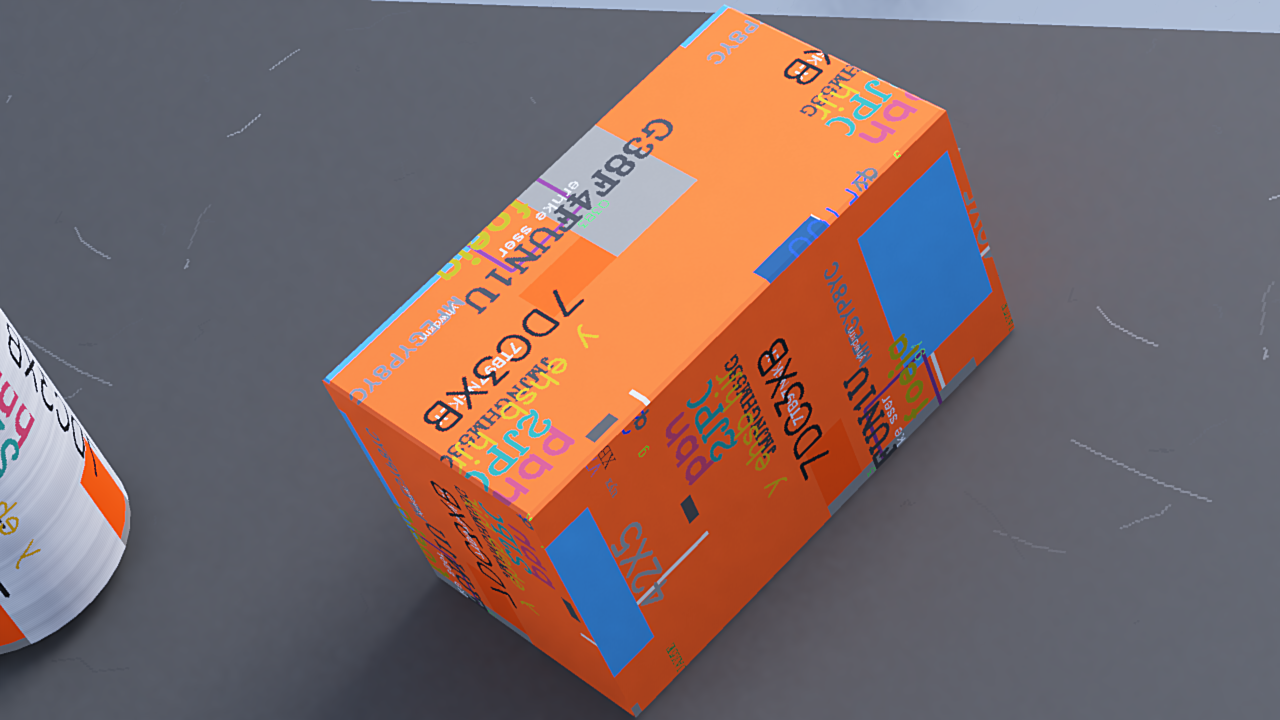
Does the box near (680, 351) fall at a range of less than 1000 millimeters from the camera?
yep
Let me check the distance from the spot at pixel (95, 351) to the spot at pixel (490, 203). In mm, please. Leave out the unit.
107
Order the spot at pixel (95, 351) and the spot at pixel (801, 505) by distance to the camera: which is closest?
spot at pixel (801, 505)
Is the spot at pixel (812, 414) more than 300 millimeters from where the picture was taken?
yep
